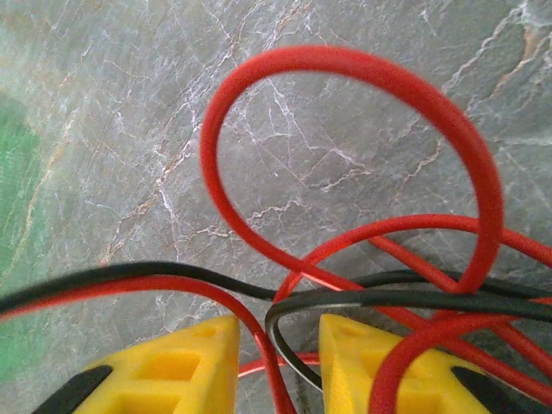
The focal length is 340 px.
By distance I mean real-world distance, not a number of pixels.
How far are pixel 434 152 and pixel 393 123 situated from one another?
1.4 centimetres

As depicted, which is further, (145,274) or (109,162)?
(109,162)

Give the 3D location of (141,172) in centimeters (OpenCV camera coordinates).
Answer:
(-6.8, -1.5, 16.4)

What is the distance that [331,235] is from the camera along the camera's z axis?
102 mm

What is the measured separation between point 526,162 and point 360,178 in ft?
0.130

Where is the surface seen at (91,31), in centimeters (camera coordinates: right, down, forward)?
(-12.0, -11.0, 21.3)

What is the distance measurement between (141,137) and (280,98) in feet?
0.277

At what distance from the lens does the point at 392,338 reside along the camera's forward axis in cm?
7.5

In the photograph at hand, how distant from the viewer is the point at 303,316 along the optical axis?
0.104 metres

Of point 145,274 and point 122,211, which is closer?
point 145,274

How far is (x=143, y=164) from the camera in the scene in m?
0.163

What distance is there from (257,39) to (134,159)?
0.284 feet

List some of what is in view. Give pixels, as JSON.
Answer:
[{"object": "red cable", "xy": [344, 59]}, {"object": "black cable", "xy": [405, 299]}]

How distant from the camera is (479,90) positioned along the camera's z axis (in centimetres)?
8.2

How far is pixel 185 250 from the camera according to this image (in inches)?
5.48

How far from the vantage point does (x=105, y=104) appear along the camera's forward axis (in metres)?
0.193

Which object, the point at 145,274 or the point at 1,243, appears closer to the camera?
the point at 145,274

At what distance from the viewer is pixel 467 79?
8.4cm
